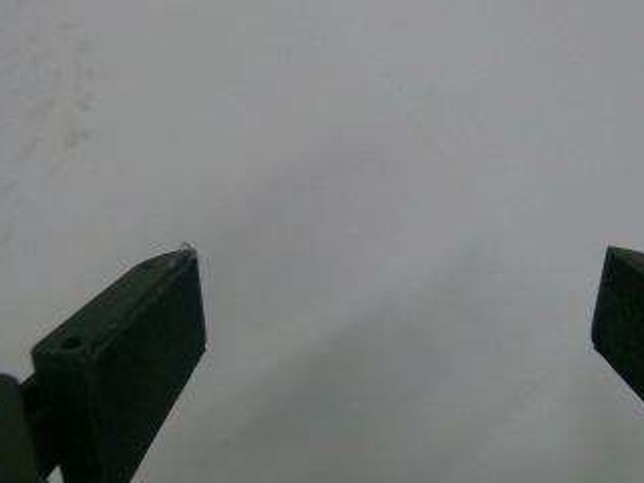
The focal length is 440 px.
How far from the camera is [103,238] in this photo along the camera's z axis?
0.171m

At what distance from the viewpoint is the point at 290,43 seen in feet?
0.732

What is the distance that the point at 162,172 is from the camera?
18.6cm

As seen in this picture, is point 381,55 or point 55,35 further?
point 55,35

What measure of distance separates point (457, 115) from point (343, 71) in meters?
0.060

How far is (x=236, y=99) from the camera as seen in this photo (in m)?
0.205

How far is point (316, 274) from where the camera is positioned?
15.3cm

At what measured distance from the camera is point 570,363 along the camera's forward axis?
0.416 ft

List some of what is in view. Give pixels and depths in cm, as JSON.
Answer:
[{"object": "bare white sheet", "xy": [357, 151], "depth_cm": 18.0}]

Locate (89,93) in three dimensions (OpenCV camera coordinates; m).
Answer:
(-0.112, -0.071, 0.217)

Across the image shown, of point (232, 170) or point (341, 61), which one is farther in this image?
point (341, 61)

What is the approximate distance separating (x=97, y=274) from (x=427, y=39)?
182 mm

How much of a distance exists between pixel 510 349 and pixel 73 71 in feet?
0.784

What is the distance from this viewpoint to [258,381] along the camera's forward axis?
13.5 centimetres

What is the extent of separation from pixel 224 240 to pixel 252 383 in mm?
55

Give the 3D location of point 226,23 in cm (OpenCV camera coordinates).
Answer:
(-5.1, -11.7, 23.7)

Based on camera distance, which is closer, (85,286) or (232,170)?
(85,286)

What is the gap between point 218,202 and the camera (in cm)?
17.4
